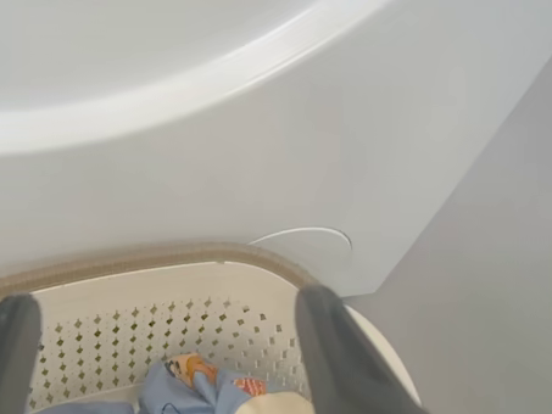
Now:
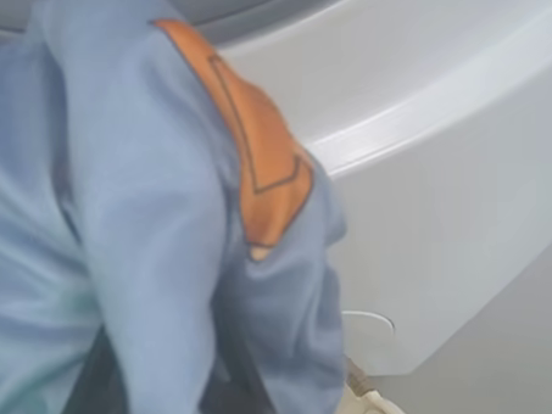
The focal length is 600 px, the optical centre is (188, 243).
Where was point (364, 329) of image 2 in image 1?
[321, 244]
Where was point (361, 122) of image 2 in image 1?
[281, 24]
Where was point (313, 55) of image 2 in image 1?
out of view
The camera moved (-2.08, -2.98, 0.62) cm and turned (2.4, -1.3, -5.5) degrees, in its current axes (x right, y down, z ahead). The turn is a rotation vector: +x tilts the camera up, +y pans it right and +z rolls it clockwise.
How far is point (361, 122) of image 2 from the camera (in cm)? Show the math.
In image 1: (281, 24)
Lens distortion: small
Corrected for the turn = (281, 24) rotated by (-2.4, 1.3, 5.5) degrees = (313, 62)
Disparity in y = 62 − 122 = -60 px
Pixels from centre = 62 − 243 = -181 px
Depth = (focal length × move down − pixels from centre × move ahead) ÷ disparity = (600 × (-2.98) − (-181) × 0.62) ÷ (-60) = (-1788 − (-112.22)) ÷ (-60) = -1675.78 ÷ (-60) = 27.9 cm
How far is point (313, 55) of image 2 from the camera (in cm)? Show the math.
In image 1: out of view, so can't triangulate
Estimated depth ≈ 25.2 cm
